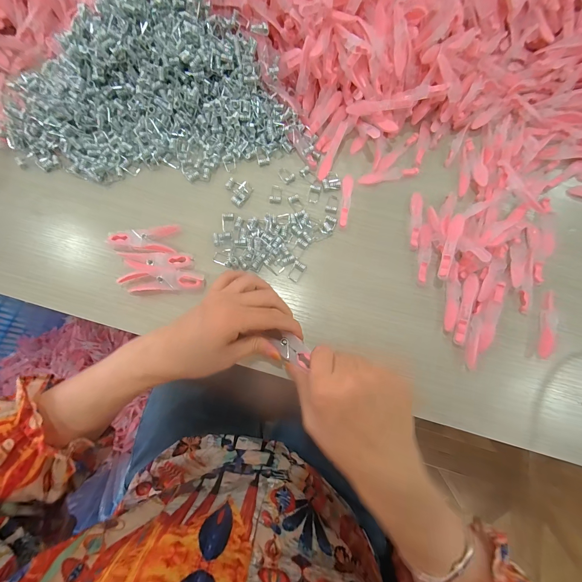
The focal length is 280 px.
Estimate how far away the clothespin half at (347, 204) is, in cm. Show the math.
Endpoints: (348, 174), (343, 227)
Real span ≈ 6.6 cm
Span in pixels = √((348 − 343)² + (227 − 174)²) = 53 px
Distance = focal length × real span / span in pixels = 280 × 6.6 / 53 = 34.9 cm
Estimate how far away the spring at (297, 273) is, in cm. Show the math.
Endpoints: (301, 262), (290, 280)
Real span ≈ 2.4 cm
Span in pixels = √((301 − 290)² + (280 − 262)²) = 21 px
Distance = focal length × real span / span in pixels = 280 × 2.4 / 21 = 32.0 cm
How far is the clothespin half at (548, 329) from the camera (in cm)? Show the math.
Endpoints: (551, 291), (545, 359)
Real span ≈ 7.4 cm
Span in pixels = √((551 − 545)² + (359 − 291)²) = 68 px
Distance = focal length × real span / span in pixels = 280 × 7.4 / 68 = 30.5 cm
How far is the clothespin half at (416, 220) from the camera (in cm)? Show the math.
Endpoints: (416, 192), (416, 248)
Real span ≈ 6.7 cm
Span in pixels = 248 − 192 = 56 px
Distance = focal length × real span / span in pixels = 280 × 6.7 / 56 = 33.5 cm
